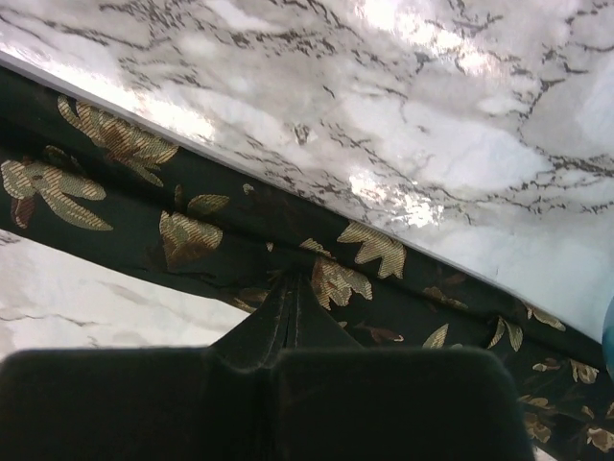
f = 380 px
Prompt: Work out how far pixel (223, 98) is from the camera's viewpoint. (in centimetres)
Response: 11.8

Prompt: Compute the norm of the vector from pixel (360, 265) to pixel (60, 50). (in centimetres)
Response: 12.0

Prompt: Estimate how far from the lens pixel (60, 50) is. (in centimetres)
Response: 10.9

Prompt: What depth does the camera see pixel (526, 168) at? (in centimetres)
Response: 13.3

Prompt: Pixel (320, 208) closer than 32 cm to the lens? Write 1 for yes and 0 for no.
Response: 1

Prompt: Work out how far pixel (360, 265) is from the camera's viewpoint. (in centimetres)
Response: 14.8

